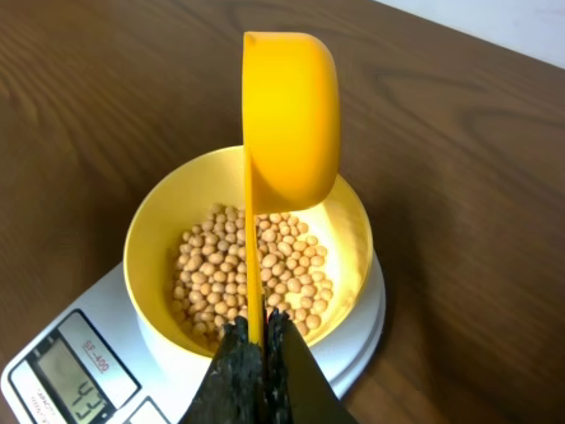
Kindly provide the distance between the bowl at (206, 182) and the scale at (93, 386). [inches] Digits only.
Answer:
5.2
I'm curious how wide the display is. [inches] Digits only.
Answer:
0.8
Estimate the camera's range to the scale at (93, 386). [inches] Digits only.
Answer:
9.0
Depth to the bowl, please. [inches] Digits only.
Answer:
9.4
